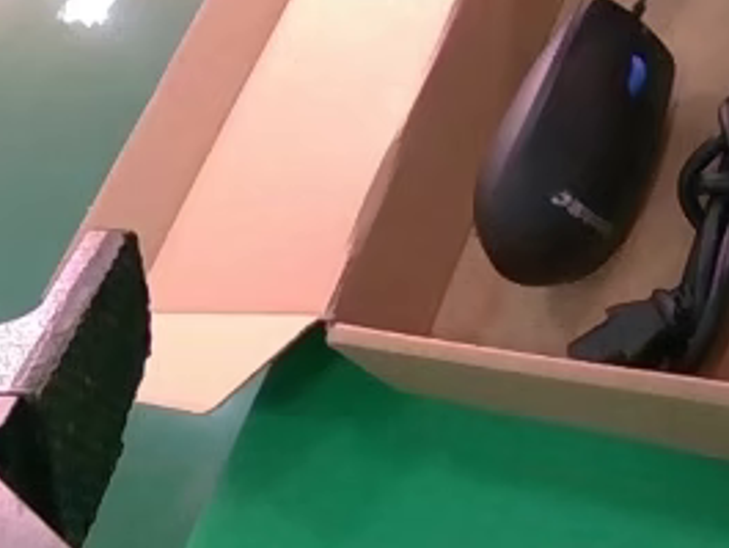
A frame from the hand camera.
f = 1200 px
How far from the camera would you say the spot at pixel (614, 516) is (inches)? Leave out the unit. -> 16.4
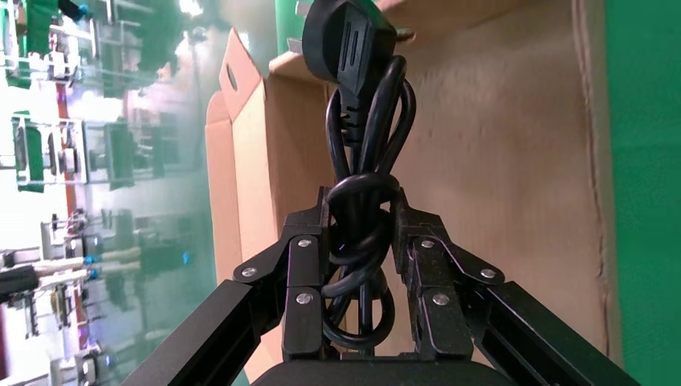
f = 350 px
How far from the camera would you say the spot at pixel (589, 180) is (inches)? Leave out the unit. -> 6.8
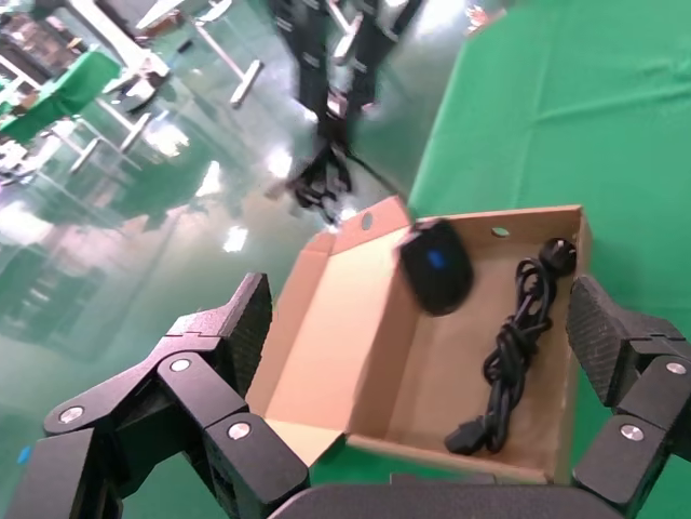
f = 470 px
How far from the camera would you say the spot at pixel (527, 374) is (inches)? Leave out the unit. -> 16.5
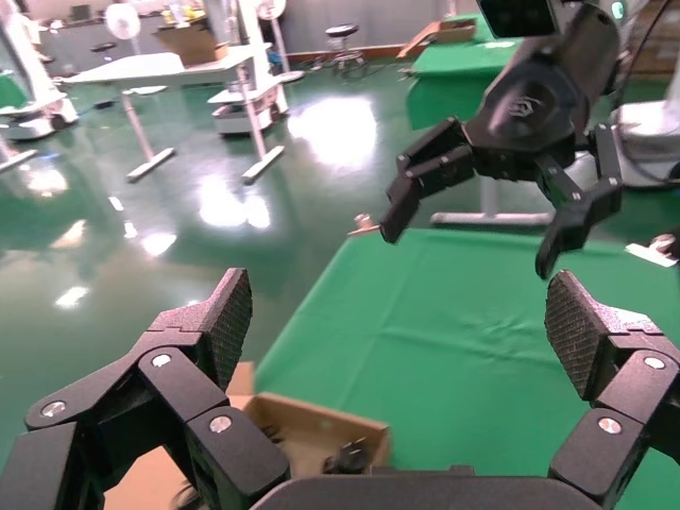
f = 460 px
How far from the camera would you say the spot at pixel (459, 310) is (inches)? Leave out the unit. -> 30.2
